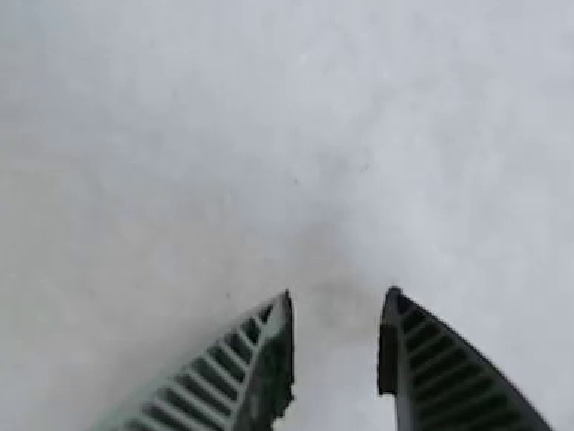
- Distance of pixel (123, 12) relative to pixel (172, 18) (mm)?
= 11
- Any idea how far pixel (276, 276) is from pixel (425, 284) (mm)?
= 32
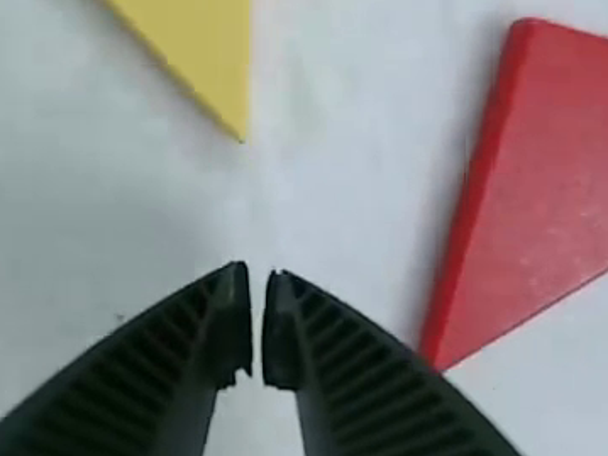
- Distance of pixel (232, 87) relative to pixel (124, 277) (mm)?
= 42
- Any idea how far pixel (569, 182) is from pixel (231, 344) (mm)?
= 73
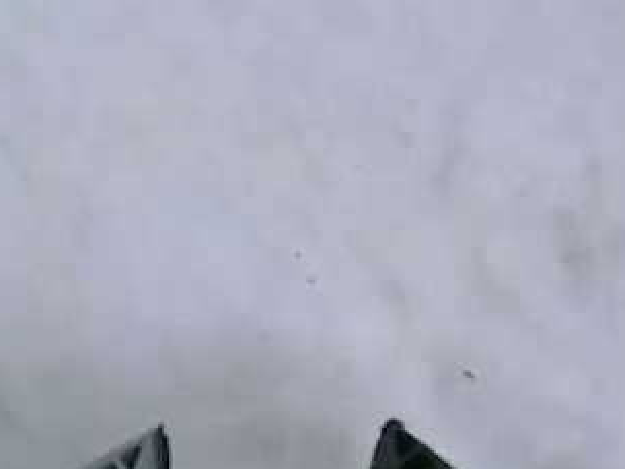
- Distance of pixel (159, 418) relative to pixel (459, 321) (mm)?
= 47
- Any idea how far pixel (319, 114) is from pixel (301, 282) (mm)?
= 25
